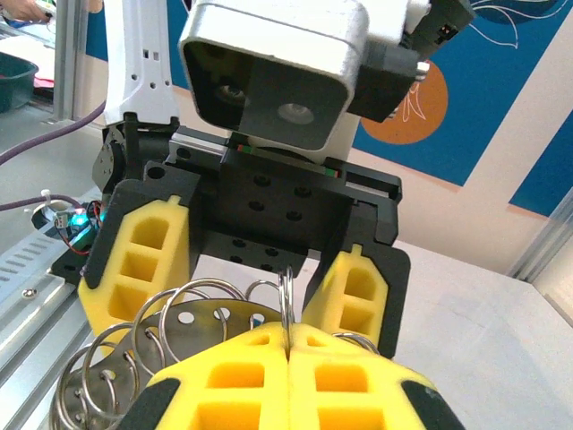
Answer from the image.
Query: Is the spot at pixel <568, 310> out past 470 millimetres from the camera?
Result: Yes
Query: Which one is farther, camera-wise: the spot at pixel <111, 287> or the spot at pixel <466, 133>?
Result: That would be the spot at pixel <466, 133>.
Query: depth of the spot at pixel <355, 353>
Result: Roughly 75 millimetres from the viewpoint.
